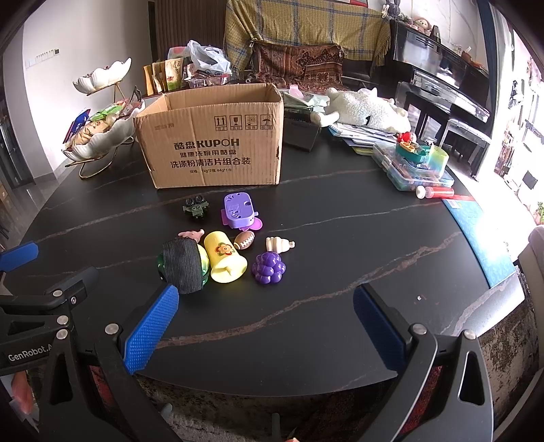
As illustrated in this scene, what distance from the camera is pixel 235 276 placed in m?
0.239

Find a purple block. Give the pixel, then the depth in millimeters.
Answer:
[238, 209], 289 millimeters

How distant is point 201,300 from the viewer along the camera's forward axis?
225 mm

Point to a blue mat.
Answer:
(476,231)

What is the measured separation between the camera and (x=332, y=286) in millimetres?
238

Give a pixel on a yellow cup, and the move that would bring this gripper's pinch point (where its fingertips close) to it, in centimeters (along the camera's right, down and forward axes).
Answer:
(226, 260), offset (-4.4, 0.5, 8.8)

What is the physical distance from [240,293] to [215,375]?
0.333ft

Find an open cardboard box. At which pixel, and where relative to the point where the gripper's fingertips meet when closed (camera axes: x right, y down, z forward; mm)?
(214, 136), offset (-79, -163, 159)

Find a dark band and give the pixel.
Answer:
[183,265]

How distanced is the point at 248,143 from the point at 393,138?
44.4 cm

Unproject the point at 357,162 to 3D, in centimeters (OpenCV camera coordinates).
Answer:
(21.0, -13.6, 43.7)

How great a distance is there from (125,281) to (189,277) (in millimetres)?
125

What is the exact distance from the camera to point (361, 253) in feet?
0.884

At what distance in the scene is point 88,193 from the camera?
14.51 inches

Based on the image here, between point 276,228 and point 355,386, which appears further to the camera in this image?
point 276,228

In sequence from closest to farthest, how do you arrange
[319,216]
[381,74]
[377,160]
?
[319,216] < [377,160] < [381,74]

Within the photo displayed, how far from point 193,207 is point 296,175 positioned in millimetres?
203

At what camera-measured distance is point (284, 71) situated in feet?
4.276

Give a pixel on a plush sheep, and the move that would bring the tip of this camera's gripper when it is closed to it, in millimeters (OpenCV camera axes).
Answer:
[367,108], offset (275, -346, 336)

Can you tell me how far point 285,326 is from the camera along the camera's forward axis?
0.675 feet

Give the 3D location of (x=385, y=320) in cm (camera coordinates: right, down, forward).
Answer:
(5.0, 4.2, 7.1)

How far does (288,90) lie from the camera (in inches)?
19.05

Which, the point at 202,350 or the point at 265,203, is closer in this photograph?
the point at 202,350
